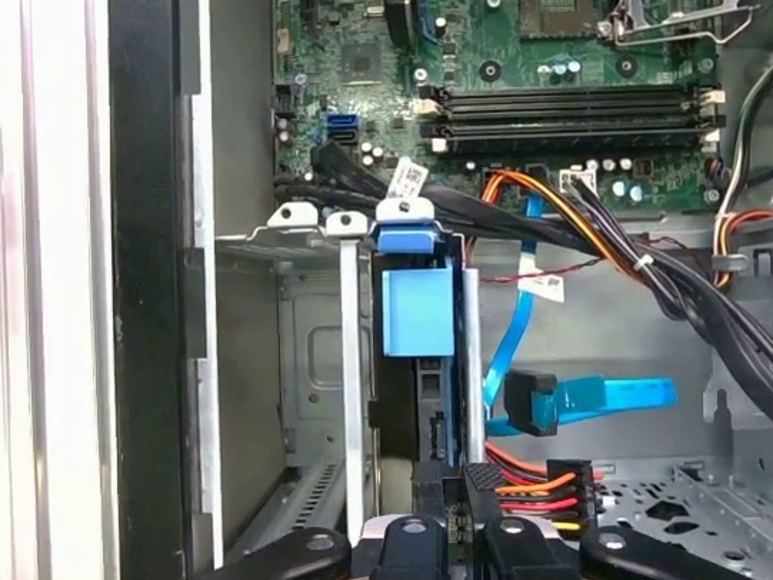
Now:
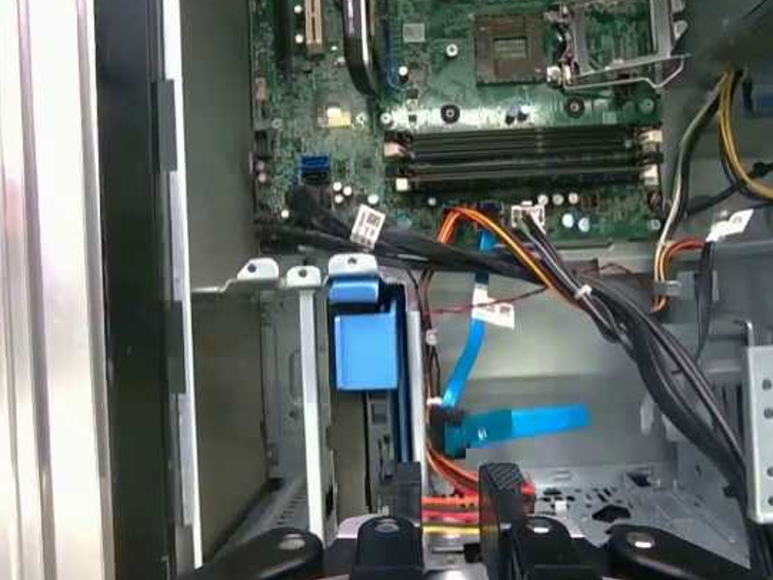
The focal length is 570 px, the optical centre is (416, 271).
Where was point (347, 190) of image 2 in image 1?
[377, 151]
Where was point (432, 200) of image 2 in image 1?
[470, 164]
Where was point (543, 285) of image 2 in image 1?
[599, 254]
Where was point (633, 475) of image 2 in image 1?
[684, 468]
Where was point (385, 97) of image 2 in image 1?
[419, 52]
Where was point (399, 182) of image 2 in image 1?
[435, 142]
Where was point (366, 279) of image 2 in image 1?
[420, 227]
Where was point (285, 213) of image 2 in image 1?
[308, 176]
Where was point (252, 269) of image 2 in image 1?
[285, 214]
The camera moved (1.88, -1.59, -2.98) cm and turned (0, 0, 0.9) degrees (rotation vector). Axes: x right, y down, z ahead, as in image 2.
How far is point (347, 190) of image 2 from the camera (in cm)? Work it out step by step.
In image 1: (377, 151)
Lens distortion: small
Without the rotation = (377, 151) rotated by (0, 0, -0.9) degrees = (375, 152)
Parallax in y = 152 - 190 = -38 px
Pixels from centre = 152 - 271 = -119 px
Depth = (focal length · move down - pixels from centre · move ahead) / parallax = (570 · (-1.59) - (-119) · (-2.98)) / (-38) = (-906.3 - 354.62) / (-38) = -1260.92 / (-38) = 33.2 cm
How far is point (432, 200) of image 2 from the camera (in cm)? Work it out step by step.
In image 1: (470, 164)
Lens distortion: small
Without the rotation = (470, 164) rotated by (0, 0, -0.9) degrees = (468, 163)
Parallax in y = 163 - 200 = -37 px
Pixels from centre = 163 - 271 = -108 px
Depth = (focal length · move down - pixels from centre · move ahead) / parallax = (570 · (-1.59) - (-108) · (-2.98)) / (-37) = (-906.3 - 321.84) / (-37) = -1228.14 / (-37) = 33.2 cm
